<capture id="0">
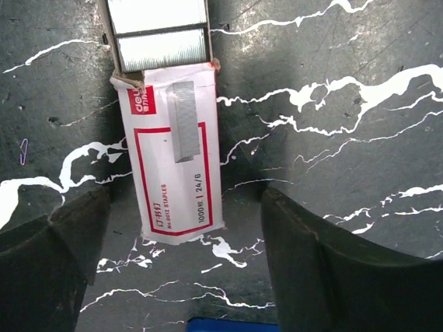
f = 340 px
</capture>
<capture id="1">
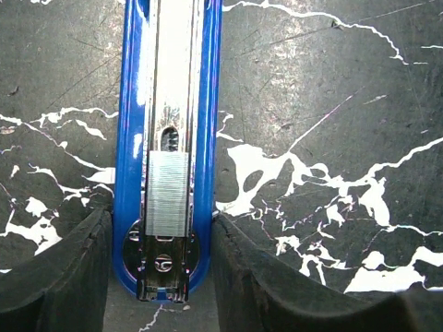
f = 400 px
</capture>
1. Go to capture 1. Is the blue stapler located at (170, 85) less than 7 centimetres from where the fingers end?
yes
